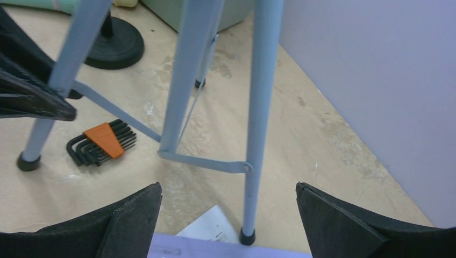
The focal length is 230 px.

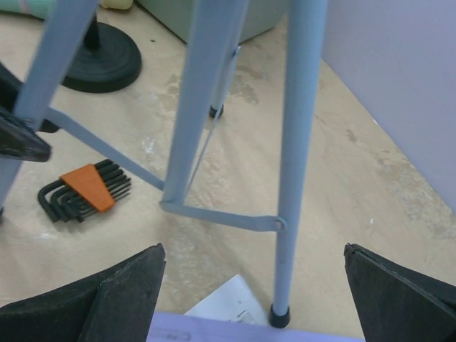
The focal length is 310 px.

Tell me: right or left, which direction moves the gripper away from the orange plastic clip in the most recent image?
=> right
